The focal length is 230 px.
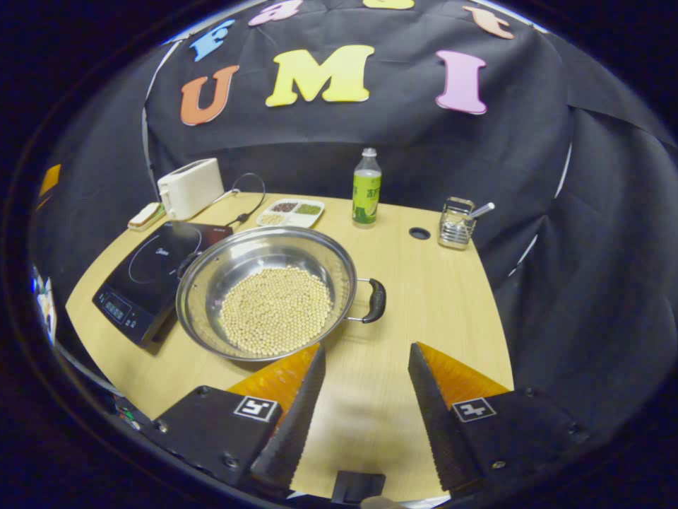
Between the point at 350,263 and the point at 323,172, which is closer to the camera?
the point at 350,263

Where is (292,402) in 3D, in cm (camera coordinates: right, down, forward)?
(-2.3, 7.2, 7.7)

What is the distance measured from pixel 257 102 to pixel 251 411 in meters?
0.874

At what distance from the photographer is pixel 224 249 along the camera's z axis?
37.7 centimetres

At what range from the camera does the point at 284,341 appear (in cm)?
28.4

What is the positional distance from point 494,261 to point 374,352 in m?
0.807

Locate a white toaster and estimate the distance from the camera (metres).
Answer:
(190, 187), 0.562 metres

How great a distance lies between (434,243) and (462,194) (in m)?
0.334

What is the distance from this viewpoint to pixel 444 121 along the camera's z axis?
1.758 ft

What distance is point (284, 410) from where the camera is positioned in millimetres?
71

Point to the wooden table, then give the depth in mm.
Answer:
(435, 311), 345 mm

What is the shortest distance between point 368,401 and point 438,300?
23.2cm

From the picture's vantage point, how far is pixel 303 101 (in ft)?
1.895

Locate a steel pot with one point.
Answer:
[230, 279]

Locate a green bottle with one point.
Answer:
[366,189]

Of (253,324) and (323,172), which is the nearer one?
(253,324)

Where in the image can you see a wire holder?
(456, 223)

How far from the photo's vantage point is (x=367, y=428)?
19.3 centimetres

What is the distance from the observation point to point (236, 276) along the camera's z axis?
1.235 ft

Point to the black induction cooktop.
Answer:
[145,279]

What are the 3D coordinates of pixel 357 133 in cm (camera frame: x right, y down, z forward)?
(4.8, -44.1, 62.9)

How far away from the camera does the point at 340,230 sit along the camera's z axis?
0.554 meters

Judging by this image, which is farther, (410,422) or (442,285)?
(442,285)
